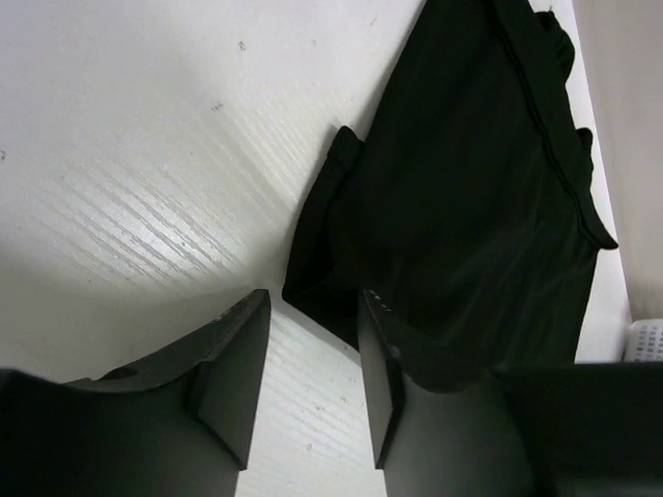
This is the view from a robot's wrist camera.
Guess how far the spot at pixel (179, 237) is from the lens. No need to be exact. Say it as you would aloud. thirteen centimetres
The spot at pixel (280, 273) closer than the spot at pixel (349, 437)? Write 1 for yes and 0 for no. 1
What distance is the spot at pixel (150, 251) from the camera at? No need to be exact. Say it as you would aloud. thirteen centimetres
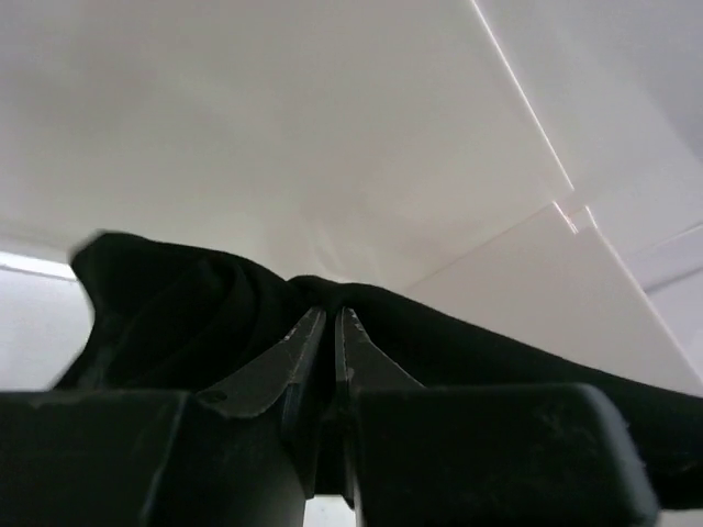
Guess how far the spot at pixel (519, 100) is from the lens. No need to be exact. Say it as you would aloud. fifty-three centimetres
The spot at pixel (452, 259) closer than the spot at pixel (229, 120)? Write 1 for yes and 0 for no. 0
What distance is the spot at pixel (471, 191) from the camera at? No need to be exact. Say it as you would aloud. sixty-eight centimetres
